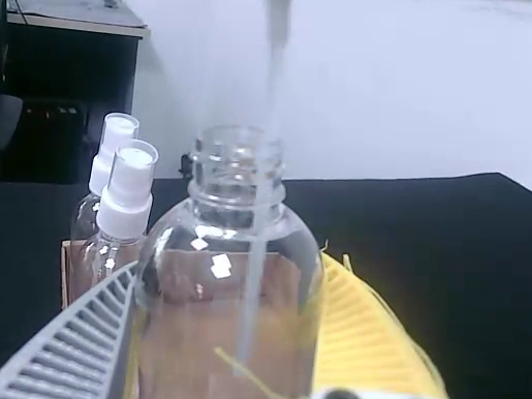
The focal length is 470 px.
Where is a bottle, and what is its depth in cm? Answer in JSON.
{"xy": [202, 392], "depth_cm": 9.5}
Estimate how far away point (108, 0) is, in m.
1.94
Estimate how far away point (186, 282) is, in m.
0.10
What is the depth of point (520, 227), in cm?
59.1
